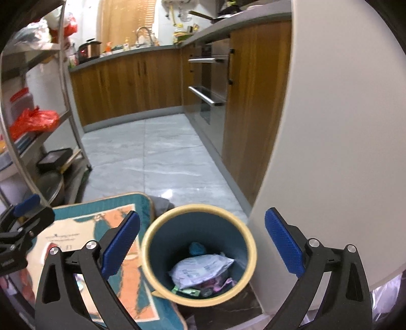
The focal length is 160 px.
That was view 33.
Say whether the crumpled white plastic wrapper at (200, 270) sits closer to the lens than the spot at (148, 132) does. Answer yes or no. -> Yes.
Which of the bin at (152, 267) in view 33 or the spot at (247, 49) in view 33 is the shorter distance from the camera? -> The bin at (152, 267) in view 33.
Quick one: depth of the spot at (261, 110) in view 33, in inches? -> 16.8 inches.
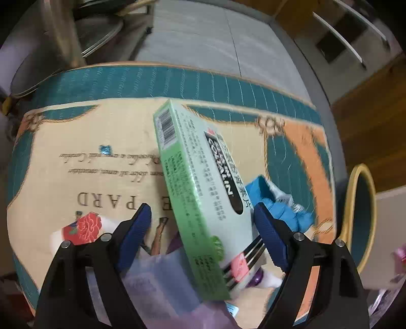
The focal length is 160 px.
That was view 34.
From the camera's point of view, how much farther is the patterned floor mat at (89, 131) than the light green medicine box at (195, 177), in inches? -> 1.9 inches.
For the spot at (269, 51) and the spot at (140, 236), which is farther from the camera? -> The spot at (269, 51).
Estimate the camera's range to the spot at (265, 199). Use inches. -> 5.5 inches.
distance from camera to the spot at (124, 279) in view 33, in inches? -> 10.1 inches.
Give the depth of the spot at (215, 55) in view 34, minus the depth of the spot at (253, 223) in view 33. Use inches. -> 5.9 inches.
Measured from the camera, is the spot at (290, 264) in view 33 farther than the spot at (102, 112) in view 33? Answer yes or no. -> No.
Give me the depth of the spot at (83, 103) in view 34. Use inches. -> 5.2 inches.
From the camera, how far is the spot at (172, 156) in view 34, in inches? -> 3.4 inches.
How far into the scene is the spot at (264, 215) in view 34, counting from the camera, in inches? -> 3.7 inches.
